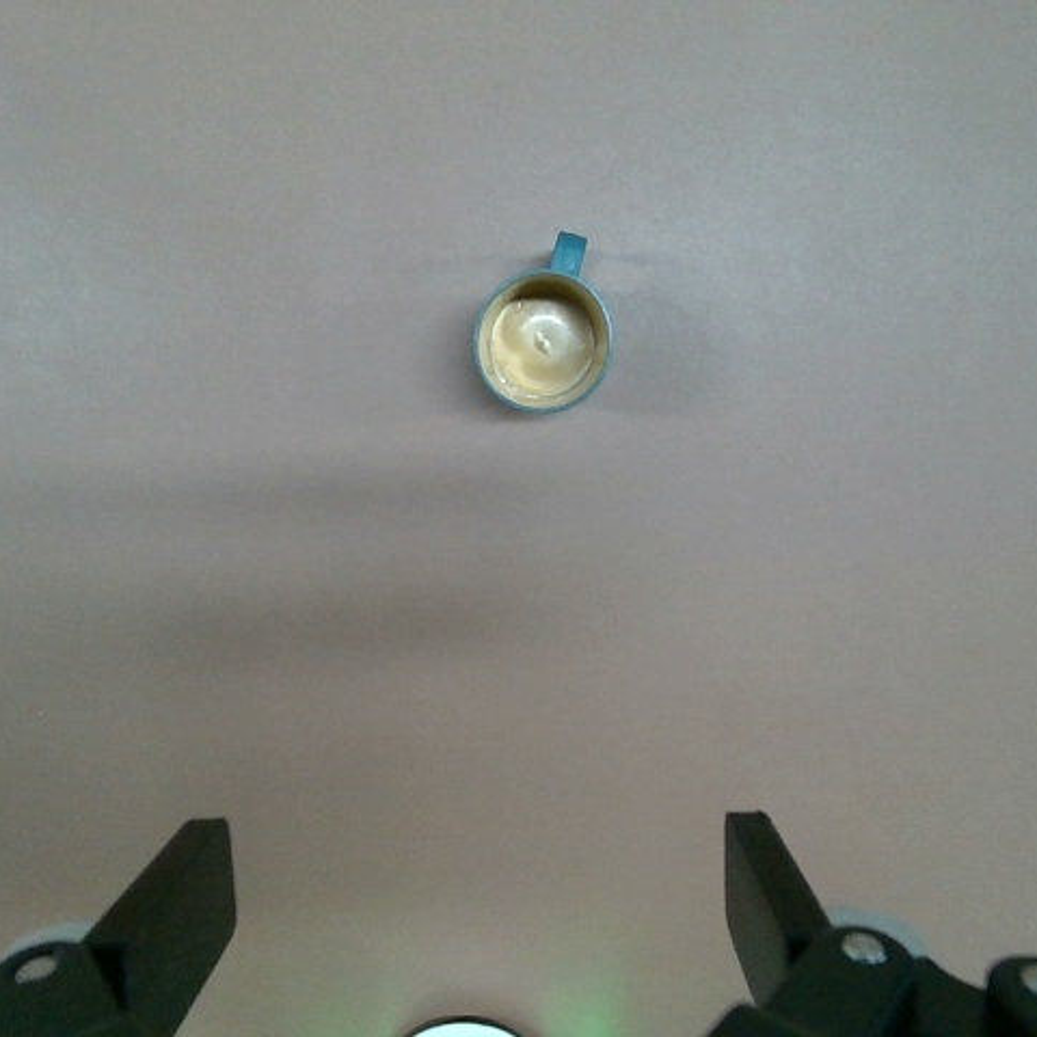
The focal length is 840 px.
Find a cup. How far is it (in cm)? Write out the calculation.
Pixel: (541, 344)
Edge pixels: (491, 387), (595, 296)
Size in the image = √((595 − 491)² + (387 − 296)²) = 138 px
Actual size ≈ 9.0 cm
Depth = focal length × actual size / size in the image = 840 × 9.0 / 138 = 54.8 cm
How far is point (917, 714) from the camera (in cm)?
64.1
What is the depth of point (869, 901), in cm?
67.4
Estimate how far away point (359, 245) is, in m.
0.572
